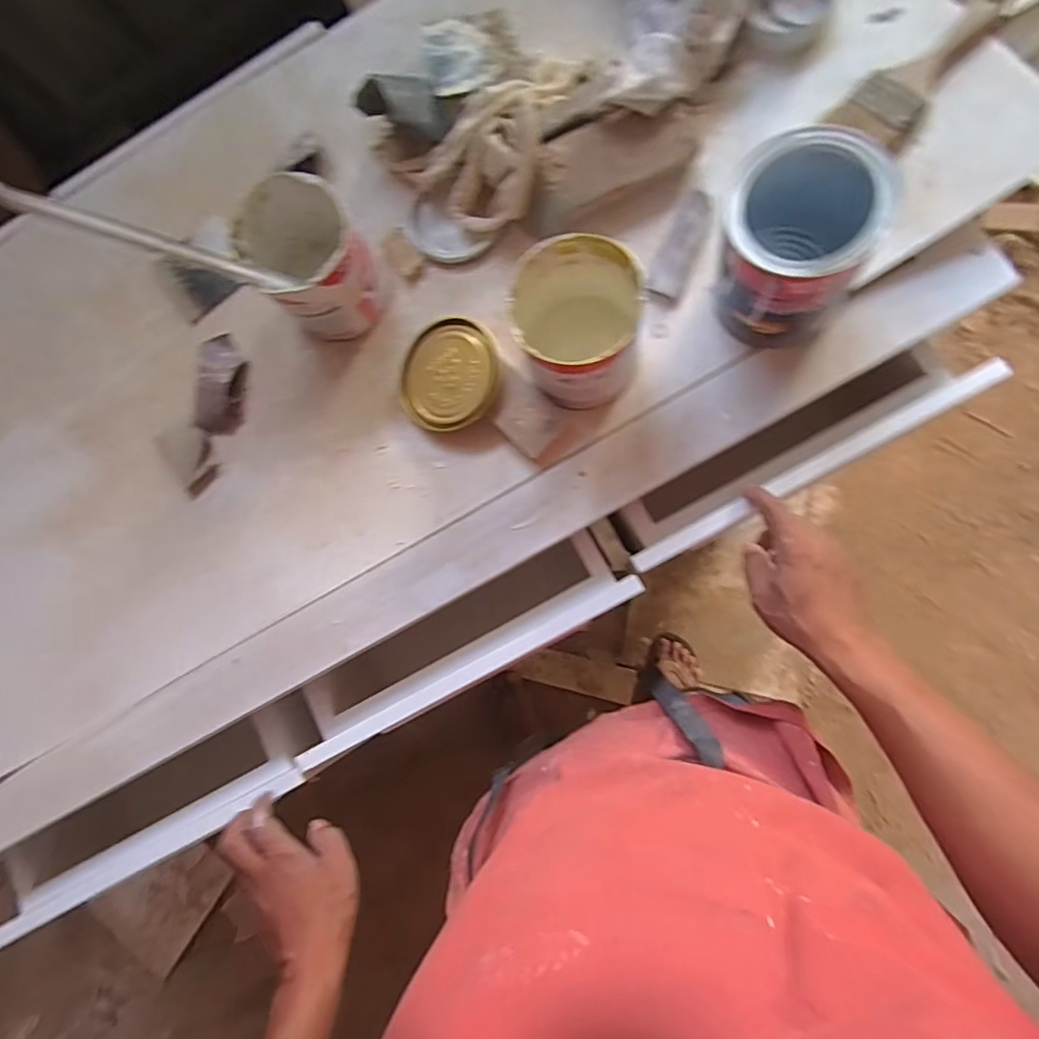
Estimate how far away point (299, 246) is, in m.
0.483
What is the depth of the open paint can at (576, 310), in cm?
48.5
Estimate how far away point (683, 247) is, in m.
0.521
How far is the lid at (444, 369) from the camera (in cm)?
53.5
